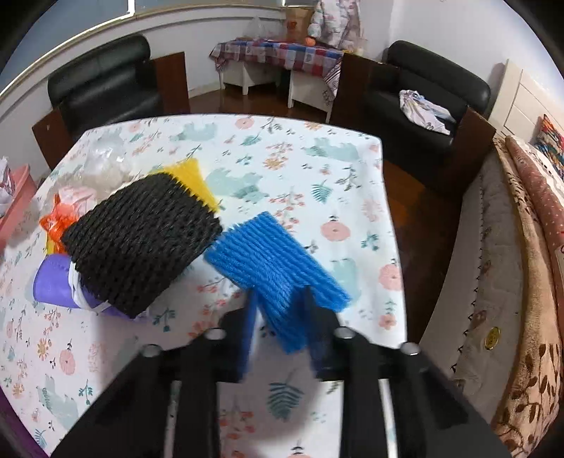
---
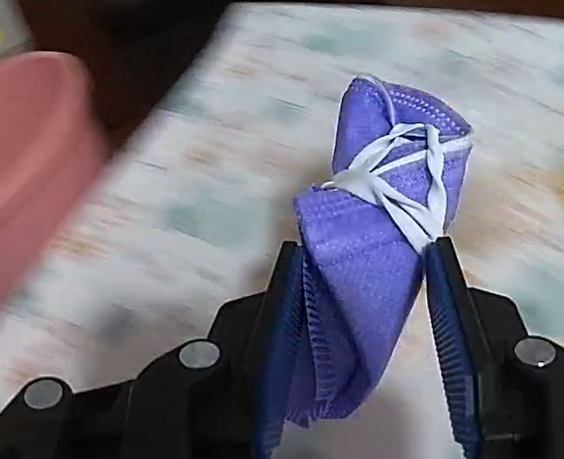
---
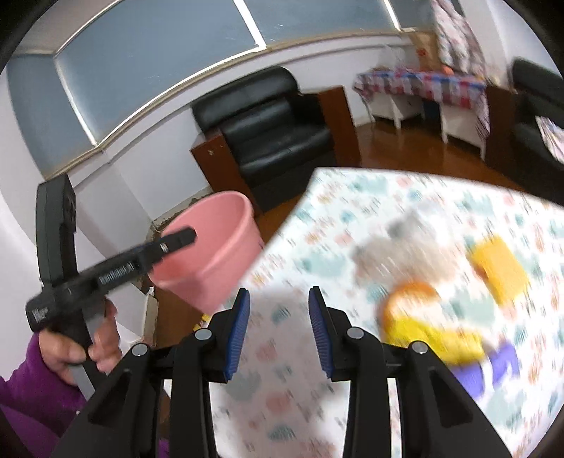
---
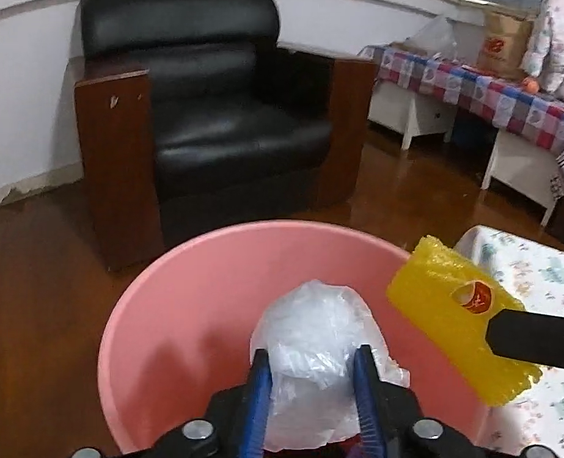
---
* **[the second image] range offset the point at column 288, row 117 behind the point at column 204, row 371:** 24.0 cm
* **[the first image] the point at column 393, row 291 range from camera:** 13.2 cm
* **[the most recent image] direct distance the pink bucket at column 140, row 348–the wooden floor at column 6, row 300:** 97.1 cm
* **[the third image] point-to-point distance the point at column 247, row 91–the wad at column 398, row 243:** 157.7 cm
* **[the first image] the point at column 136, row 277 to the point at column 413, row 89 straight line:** 165.0 cm
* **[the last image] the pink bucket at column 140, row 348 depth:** 21.6 cm
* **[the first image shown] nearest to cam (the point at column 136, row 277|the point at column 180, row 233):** The point at column 136, row 277
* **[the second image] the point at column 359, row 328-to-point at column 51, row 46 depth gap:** 93.7 cm
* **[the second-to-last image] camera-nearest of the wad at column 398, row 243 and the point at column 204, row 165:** The wad at column 398, row 243
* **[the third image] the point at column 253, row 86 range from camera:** 129.0 cm
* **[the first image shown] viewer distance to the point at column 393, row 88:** 104.9 cm
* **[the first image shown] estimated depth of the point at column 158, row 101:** 85.4 cm
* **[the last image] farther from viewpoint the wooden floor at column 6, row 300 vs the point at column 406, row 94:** The point at column 406, row 94
